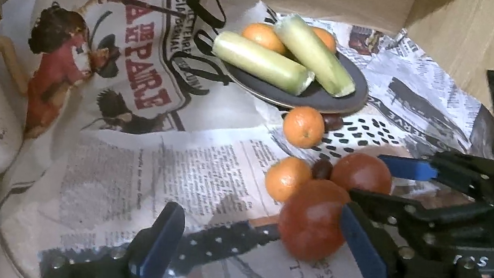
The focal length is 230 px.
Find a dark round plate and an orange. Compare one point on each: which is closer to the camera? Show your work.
Dark round plate: pixel (314, 97), depth ≈ 26.4 cm
Orange: pixel (303, 123), depth ≈ 19.5 cm
Comparison: 19.5 < 26.4
Closer: orange
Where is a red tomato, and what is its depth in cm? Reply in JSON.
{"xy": [308, 224], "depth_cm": 11.9}
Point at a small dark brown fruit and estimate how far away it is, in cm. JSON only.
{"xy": [322, 167], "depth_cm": 18.0}
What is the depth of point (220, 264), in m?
0.125
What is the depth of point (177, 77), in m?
0.254
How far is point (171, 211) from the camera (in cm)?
9.7
